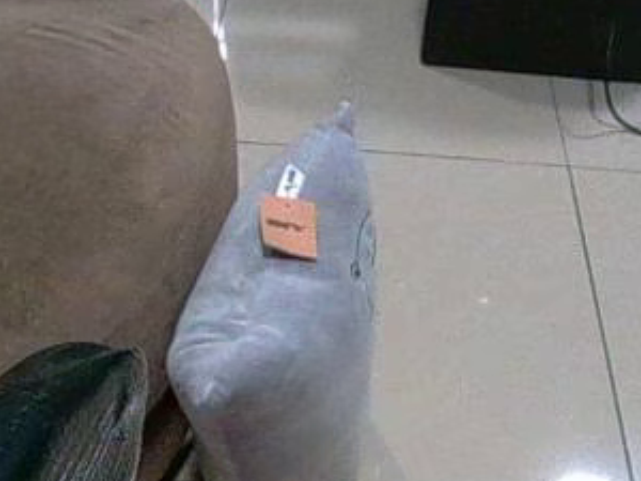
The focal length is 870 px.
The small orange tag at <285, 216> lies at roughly 60.6 centimetres from the camera.
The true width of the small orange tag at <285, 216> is 3.7 centimetres.
